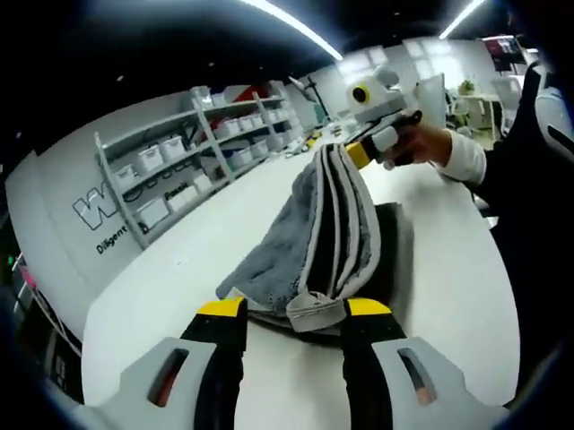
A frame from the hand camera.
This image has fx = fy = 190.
**If I'm looking through this camera, how far away is pixel [379, 72]?**
18.8 centimeters

**If I'm looking through this camera, how far away is pixel [300, 73]?**
458.9 centimeters

**If I'm looking through this camera, how far away is pixel [334, 103]?**
497.8 centimeters

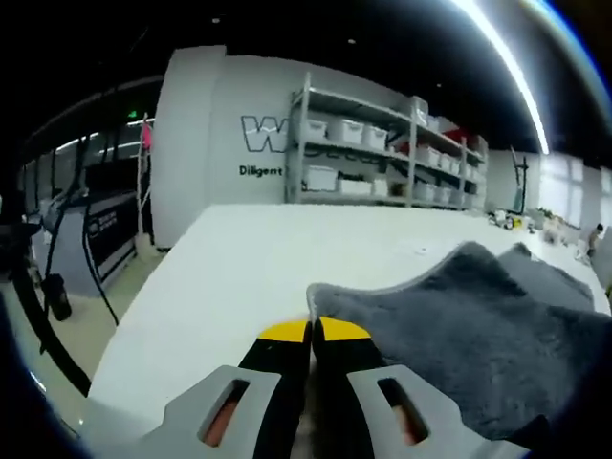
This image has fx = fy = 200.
**If I'm looking through this camera, how far away is pixel [331, 144]?**
202.4 centimeters

**If I'm looking through this camera, how far away is pixel [254, 298]?**
21.2 centimeters

**If I'm looking through this camera, how far away is pixel [307, 184]?**
227.9 centimeters

